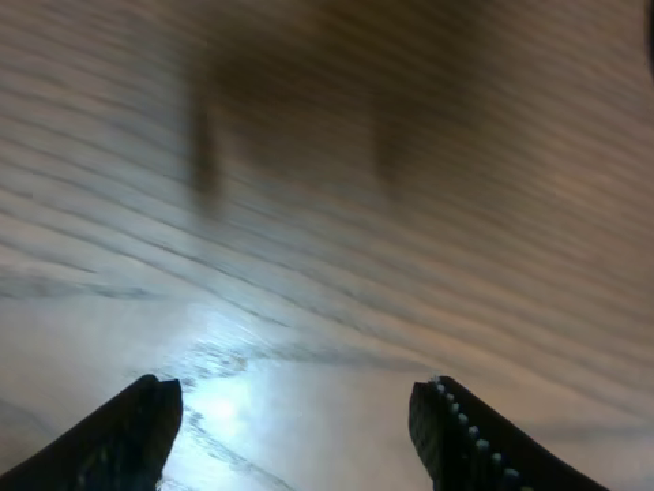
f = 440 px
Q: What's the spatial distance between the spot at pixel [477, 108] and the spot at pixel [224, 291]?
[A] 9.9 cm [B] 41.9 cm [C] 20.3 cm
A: [A] 9.9 cm
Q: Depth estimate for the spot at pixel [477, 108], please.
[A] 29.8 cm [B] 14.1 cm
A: [B] 14.1 cm
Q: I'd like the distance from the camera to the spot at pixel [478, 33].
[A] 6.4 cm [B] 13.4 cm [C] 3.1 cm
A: [B] 13.4 cm
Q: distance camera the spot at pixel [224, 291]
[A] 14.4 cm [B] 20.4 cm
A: [A] 14.4 cm
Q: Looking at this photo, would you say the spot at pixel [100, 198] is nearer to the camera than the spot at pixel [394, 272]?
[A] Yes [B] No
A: [A] Yes
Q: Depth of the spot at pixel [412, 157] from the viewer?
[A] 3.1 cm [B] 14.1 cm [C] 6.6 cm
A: [B] 14.1 cm
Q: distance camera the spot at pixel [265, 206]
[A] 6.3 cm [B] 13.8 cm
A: [B] 13.8 cm
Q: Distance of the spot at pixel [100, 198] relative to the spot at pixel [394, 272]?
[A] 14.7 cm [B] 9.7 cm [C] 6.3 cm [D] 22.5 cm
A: [B] 9.7 cm
